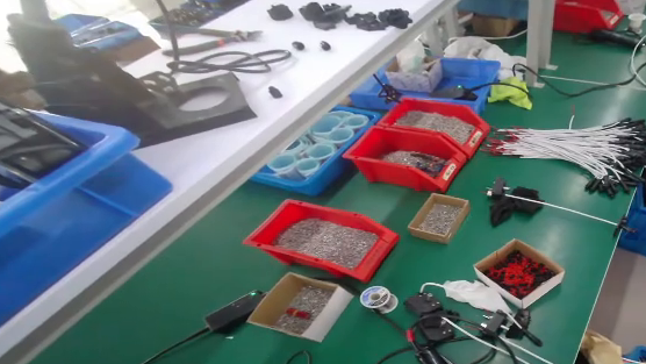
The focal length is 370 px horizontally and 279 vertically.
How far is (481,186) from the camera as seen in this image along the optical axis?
0.923m

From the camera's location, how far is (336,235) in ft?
2.903

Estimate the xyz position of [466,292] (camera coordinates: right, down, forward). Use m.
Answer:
(0.255, 0.281, 0.681)

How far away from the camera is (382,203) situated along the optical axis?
98.4 centimetres

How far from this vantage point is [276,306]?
809mm

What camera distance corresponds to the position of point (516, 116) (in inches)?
43.89

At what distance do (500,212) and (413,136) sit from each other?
1.189 feet

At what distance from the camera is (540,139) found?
941 mm

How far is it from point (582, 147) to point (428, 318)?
71.0 cm

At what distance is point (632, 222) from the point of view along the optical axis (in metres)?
1.010

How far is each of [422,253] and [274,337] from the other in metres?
0.369

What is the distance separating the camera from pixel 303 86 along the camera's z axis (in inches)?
22.25

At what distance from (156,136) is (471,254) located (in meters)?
0.581

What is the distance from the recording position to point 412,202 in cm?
95.2

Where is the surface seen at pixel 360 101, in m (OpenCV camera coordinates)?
(0.120, -0.321, 1.297)

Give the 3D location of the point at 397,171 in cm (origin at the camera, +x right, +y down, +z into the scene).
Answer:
(16.4, -4.2, 94.3)
